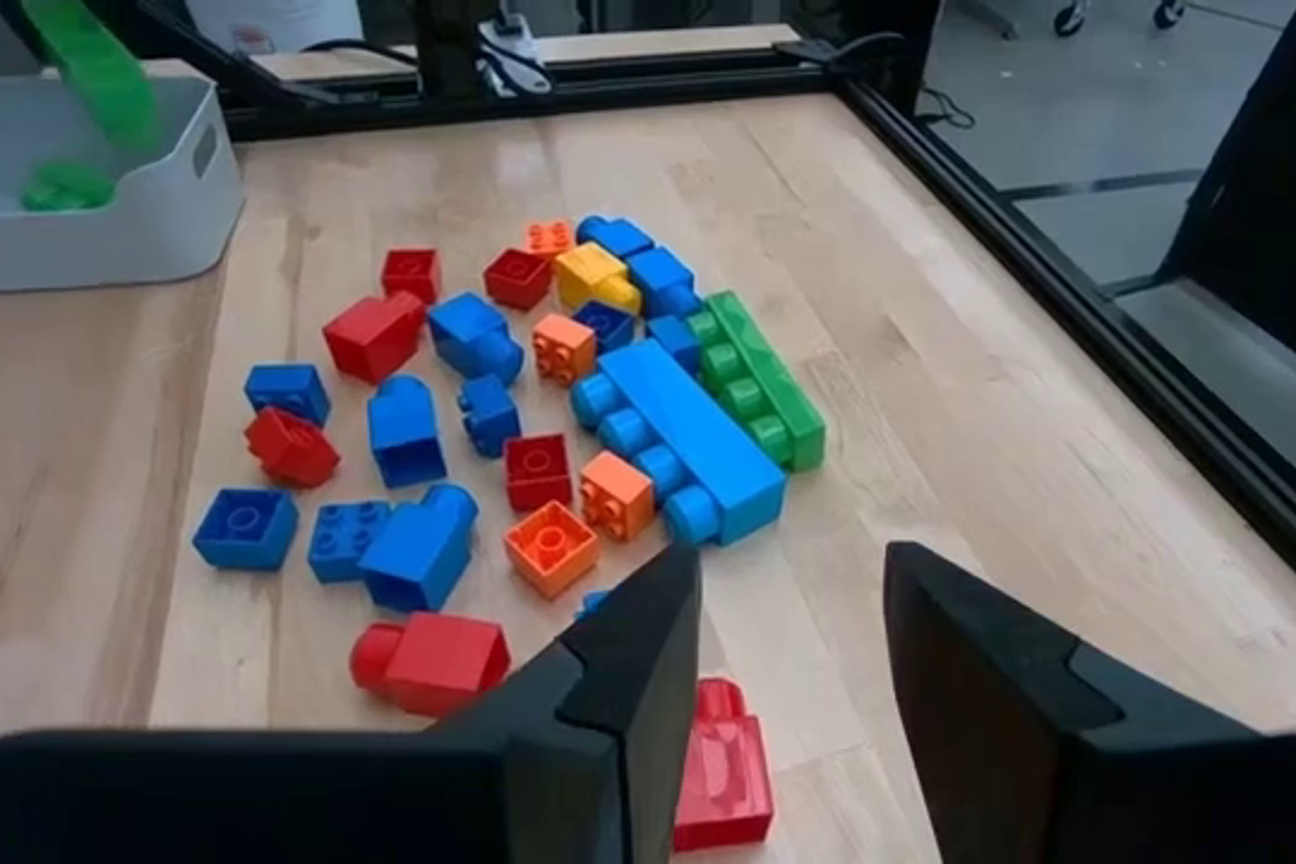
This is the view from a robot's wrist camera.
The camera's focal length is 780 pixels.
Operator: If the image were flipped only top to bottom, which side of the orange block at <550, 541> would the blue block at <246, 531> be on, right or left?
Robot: Left.
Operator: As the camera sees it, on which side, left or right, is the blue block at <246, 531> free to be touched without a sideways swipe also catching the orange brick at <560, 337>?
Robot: Left.
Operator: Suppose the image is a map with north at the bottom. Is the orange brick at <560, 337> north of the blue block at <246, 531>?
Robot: No.
